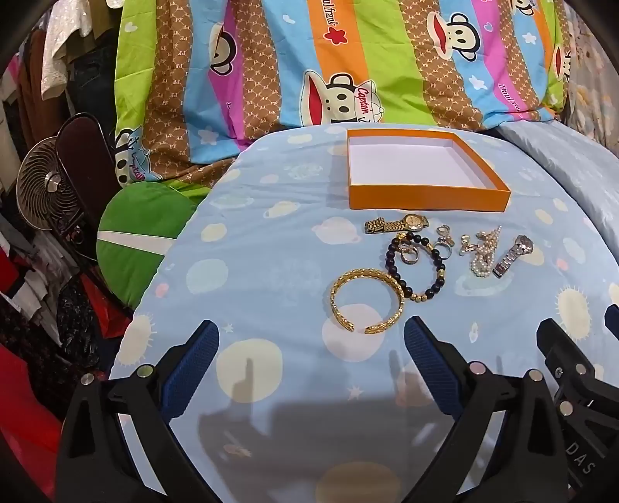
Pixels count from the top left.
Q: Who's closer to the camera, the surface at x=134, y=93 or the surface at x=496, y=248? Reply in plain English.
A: The closer one is the surface at x=496, y=248.
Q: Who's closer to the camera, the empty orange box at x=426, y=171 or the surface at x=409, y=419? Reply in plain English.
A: The closer one is the surface at x=409, y=419.
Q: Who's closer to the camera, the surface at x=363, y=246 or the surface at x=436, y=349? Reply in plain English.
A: The closer one is the surface at x=436, y=349.
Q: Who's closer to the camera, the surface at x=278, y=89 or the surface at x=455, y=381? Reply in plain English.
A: The closer one is the surface at x=455, y=381.
